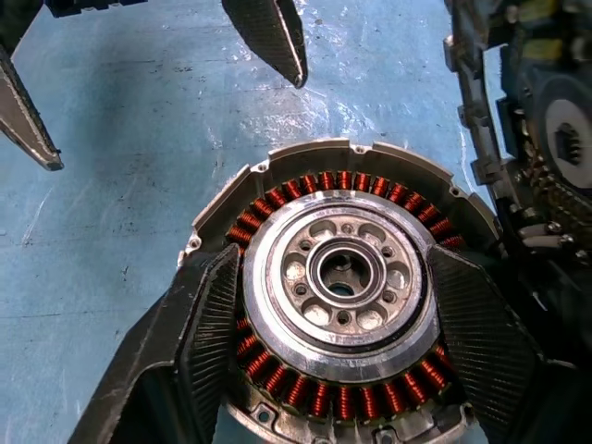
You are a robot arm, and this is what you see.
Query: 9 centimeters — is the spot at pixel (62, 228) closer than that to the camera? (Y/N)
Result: N
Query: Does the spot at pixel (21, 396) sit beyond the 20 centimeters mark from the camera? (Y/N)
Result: N
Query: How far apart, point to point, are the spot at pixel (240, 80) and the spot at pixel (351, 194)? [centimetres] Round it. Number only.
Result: 12
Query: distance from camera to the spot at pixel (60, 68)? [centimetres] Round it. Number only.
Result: 21
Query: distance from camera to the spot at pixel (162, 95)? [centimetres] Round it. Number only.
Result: 19
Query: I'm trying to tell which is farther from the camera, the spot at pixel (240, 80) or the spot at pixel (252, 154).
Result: spot at pixel (240, 80)
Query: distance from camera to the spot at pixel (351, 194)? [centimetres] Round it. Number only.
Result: 11
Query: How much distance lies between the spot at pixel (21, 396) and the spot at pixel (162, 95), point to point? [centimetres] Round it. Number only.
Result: 14
